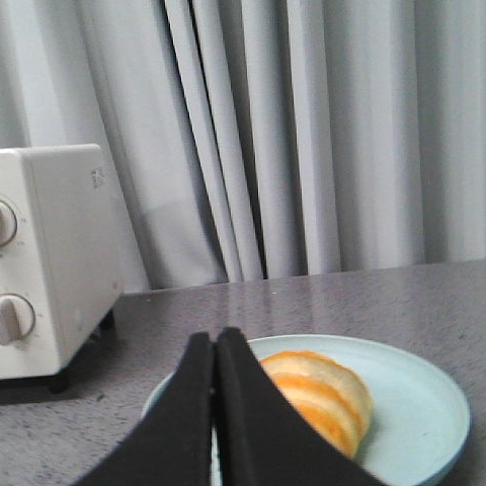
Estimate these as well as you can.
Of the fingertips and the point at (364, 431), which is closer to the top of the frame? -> the fingertips
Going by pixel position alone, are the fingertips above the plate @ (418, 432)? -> yes
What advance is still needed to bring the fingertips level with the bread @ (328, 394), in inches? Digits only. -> 5.6
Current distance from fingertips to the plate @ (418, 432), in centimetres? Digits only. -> 24.4
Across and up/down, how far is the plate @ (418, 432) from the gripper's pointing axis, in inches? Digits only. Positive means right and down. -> (+4.9, +6.0)
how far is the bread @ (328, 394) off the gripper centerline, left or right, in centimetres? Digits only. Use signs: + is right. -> +6.6
